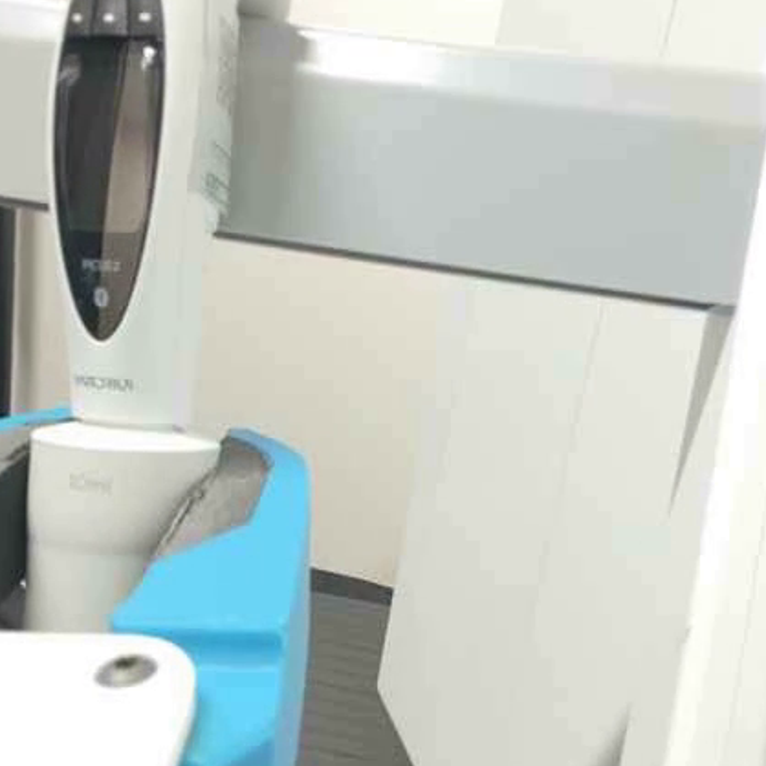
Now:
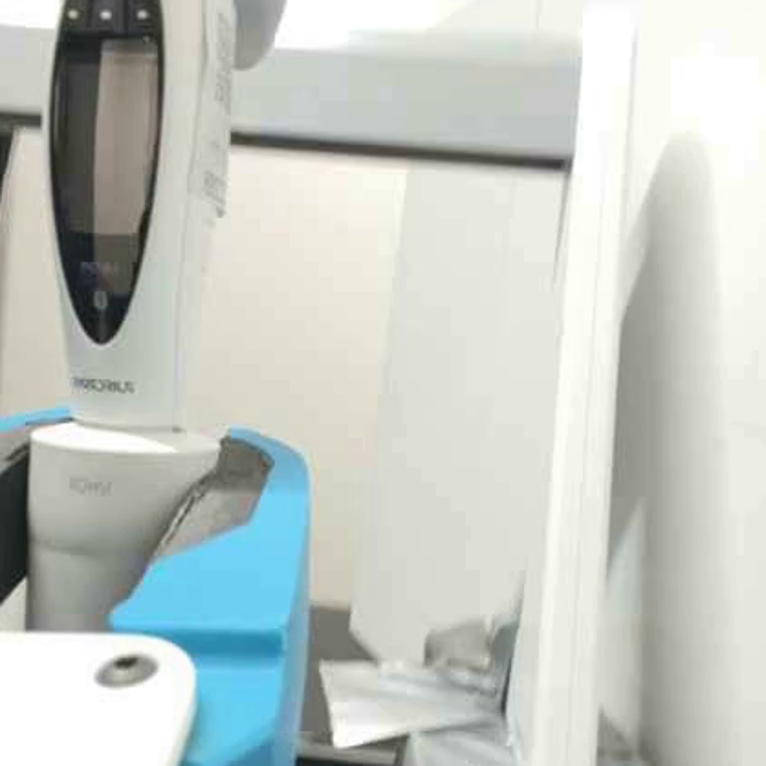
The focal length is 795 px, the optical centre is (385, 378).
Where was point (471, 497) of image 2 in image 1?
[527, 634]
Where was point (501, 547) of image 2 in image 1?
[561, 729]
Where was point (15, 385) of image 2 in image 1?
[54, 301]
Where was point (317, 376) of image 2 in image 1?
[374, 311]
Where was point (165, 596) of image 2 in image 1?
on the gripper
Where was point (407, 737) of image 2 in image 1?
out of view
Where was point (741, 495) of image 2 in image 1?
out of view
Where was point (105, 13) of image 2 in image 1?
moved
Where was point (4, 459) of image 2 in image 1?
on the gripper
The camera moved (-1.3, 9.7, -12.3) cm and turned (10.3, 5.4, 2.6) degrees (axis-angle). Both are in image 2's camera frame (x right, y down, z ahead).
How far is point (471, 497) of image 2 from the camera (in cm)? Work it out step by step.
Same point in image 1: (527, 634)
Lens distortion: small
Without the rotation = (527, 634) rotated by (-10.3, -5.4, -2.6) degrees = (474, 793)
Disparity in y = 793 − 497 = 296 px
Pixels from centre = 793 − 378 = 415 px
Depth = (focal length × move down − pixels from centre × move ahead) ÷ disparity = (795 × 9.7 − 415 × (-12.3)) ÷ 296 = (7711.5 − (-5104.5)) ÷ 296 = 12816 ÷ 296 = 43.3 cm
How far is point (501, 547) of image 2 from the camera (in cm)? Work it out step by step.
Same point in image 1: (561, 729)
Lens distortion: small
Without the rotation = (561, 729) rotated by (-10.3, -5.4, -2.6) degrees = (518, 900)
Disparity in y = 900 − 547 = 353 px
Pixels from centre = 900 − 378 = 522 px
Depth = (focal length × move down − pixels from centre × move ahead) ÷ disparity = (795 × 9.7 − 522 × (-12.3)) ÷ 353 = (7711.5 − (-6420.6)) ÷ 353 = 14132.1 ÷ 353 = 40.0 cm
